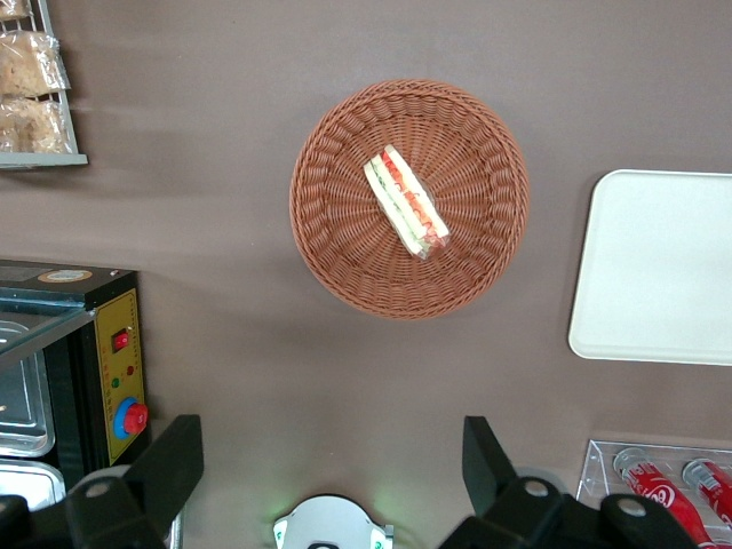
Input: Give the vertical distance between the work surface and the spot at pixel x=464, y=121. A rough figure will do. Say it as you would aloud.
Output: four centimetres
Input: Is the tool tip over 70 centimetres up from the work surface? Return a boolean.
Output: false
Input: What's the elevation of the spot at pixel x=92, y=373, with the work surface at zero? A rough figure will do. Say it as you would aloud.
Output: twelve centimetres
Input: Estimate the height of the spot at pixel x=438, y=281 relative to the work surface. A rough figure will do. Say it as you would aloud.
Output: two centimetres
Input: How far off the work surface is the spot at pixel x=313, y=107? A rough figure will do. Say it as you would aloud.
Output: zero centimetres
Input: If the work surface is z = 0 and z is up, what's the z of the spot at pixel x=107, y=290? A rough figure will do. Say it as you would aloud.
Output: eight centimetres
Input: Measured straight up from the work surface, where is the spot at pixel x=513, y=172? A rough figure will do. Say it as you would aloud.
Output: six centimetres
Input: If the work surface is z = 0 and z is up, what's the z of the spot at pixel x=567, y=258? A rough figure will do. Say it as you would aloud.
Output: zero centimetres
